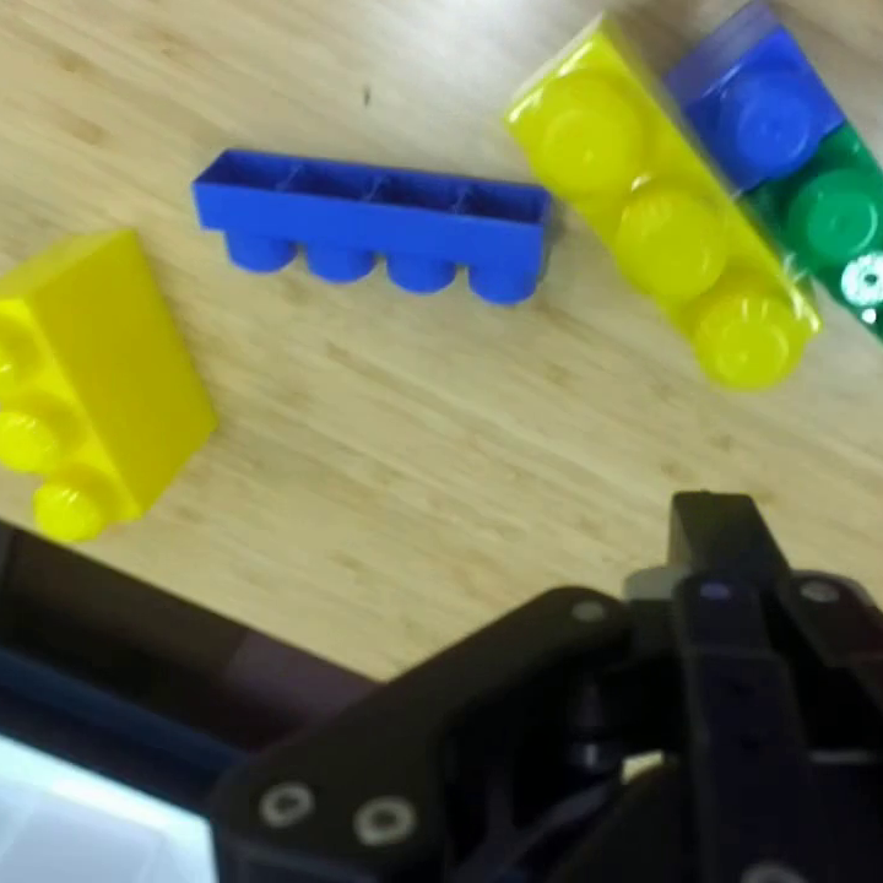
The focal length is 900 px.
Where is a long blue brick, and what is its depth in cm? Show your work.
Location: (380, 221)
Edge pixels: (195, 204), (545, 248)
Size in the image = √((545 - 195)² + (248 - 204)²) = 353 px
Physical size ≈ 13.1 cm
Distance from the camera = focal length × physical size / size in the image = 900 × 13.1 / 353 = 33.4 cm
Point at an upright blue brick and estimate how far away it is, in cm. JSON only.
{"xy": [758, 103], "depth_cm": 22.1}
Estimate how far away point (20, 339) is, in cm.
31.9
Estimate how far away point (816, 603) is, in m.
0.125
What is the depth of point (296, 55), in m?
0.333
